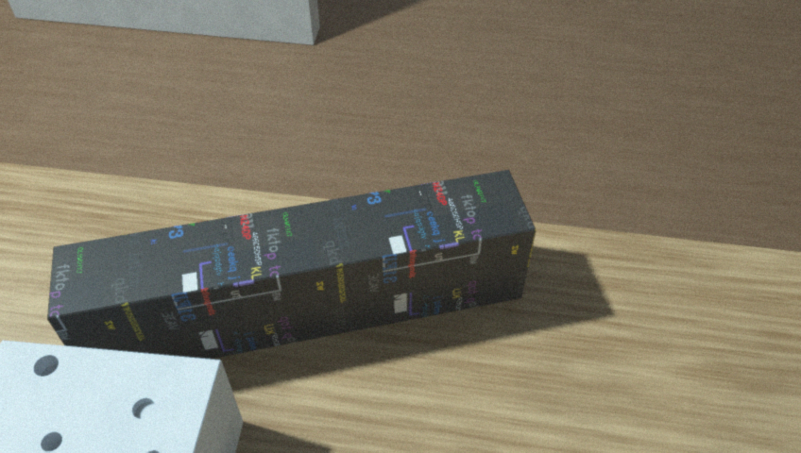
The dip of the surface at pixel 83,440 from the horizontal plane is 0°.
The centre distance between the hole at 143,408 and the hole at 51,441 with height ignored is 4.0 centimeters.
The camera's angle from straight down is 40°.
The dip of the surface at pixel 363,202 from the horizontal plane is 0°.
